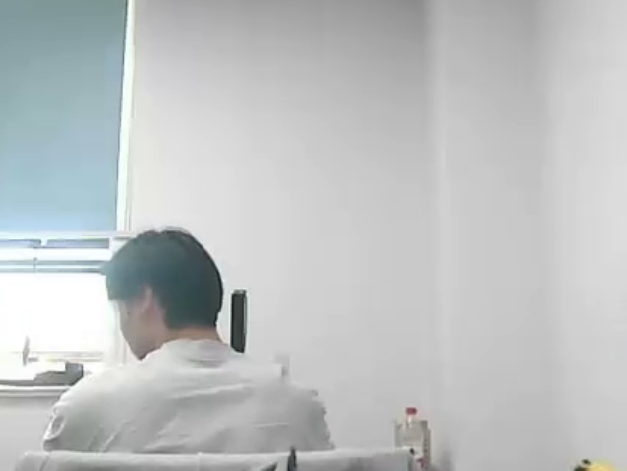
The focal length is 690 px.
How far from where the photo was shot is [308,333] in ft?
6.84

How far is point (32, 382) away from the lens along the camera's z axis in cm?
218.5

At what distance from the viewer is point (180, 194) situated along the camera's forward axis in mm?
2215

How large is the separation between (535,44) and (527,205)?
1.647ft

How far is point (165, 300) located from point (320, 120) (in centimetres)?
127.1

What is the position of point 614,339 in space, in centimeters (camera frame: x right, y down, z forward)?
(74.6, 25.9, 169.4)

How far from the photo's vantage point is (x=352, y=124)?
2.20 metres

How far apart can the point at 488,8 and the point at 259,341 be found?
124.5 cm

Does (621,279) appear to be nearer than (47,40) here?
Yes

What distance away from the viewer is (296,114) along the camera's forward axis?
87.27 inches

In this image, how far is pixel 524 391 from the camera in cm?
190.0

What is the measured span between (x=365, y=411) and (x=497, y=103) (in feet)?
3.28

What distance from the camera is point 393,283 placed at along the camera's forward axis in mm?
2085

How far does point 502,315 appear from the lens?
1.96 m

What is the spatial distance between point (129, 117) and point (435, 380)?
1274 millimetres

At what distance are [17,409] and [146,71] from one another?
3.762 feet

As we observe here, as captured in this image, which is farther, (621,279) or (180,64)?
(180,64)

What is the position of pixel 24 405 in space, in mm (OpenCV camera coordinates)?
(-897, 528, 2177)

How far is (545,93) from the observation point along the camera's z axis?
2.08 meters

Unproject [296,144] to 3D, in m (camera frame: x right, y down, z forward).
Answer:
(-0.056, -0.291, 2.200)
